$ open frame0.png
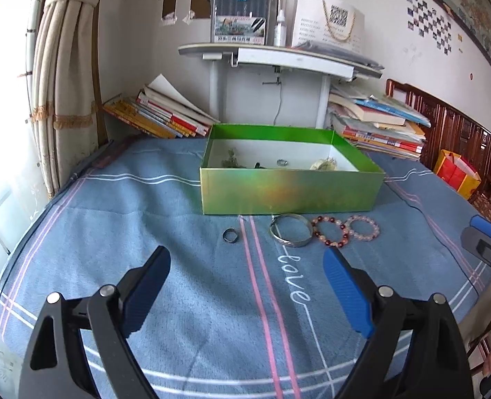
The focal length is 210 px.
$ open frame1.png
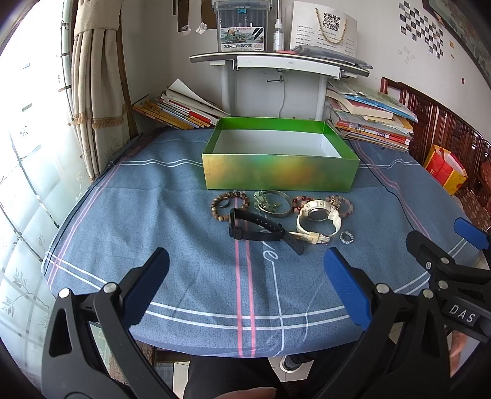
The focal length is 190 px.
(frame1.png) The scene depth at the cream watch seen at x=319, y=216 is 11 inches.
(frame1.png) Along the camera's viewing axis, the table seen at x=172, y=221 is 11 inches out.
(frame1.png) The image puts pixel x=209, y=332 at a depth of 6 inches.
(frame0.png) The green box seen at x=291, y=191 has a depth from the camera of 11 inches.
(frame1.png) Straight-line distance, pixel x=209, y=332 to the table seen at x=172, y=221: 7 inches.
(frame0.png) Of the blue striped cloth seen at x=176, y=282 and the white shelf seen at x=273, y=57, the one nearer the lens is the blue striped cloth.
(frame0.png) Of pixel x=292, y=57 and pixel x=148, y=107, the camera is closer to pixel x=292, y=57.
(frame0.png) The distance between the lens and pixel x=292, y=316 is 7 inches.
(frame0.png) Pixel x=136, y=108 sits 18 inches from the camera.
